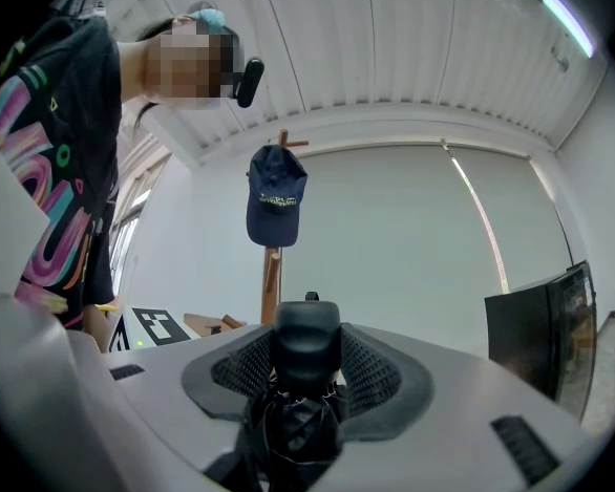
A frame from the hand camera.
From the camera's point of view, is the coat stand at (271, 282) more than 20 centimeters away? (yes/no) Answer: yes
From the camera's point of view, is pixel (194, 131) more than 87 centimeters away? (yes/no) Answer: yes
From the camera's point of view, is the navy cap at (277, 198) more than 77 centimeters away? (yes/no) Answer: no
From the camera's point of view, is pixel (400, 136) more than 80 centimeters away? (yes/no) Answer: yes
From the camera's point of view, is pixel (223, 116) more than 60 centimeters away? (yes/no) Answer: yes
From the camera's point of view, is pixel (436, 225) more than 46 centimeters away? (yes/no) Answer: yes
